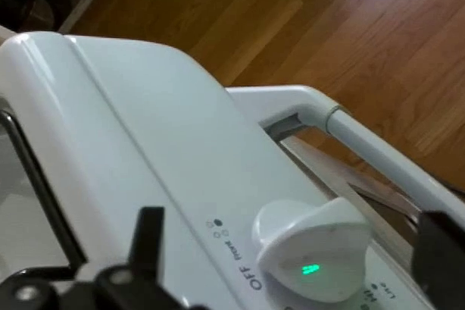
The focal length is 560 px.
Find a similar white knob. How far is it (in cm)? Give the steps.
Pixel: (310, 237)
Edge pixels: (312, 206), (312, 299)
Span in pixels = 299 - 206 = 93 px
Actual span ≈ 3.6 cm
Distance = focal length * actual span / span in pixels = 560 * 3.6 / 93 = 21.7 cm
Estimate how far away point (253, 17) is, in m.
1.390
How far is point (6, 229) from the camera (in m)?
0.312
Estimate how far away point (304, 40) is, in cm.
128.4
